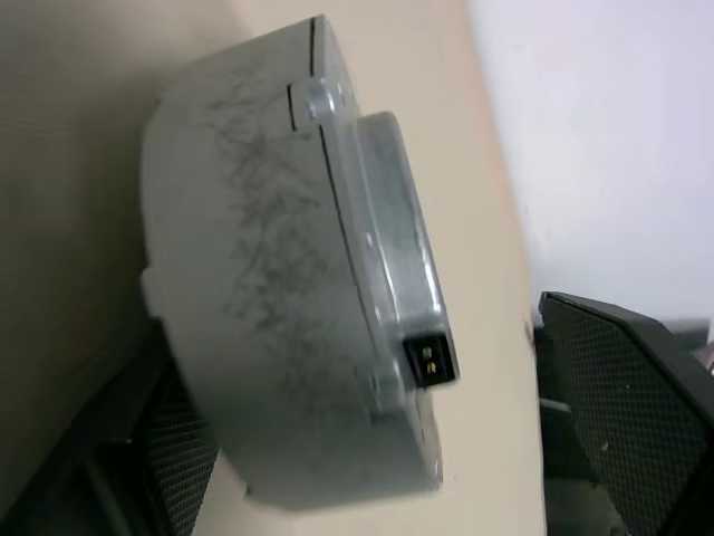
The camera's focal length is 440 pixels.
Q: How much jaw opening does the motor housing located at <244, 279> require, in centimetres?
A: Just about 4.1 centimetres.
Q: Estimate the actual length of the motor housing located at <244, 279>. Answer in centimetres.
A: close to 8.0 centimetres
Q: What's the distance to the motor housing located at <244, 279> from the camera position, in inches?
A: The camera is 2.3 inches from the motor housing located at <244, 279>.
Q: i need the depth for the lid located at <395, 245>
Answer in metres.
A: About 0.064 metres.
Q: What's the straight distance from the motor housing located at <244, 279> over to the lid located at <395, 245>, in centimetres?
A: Looks like 2.2 centimetres.
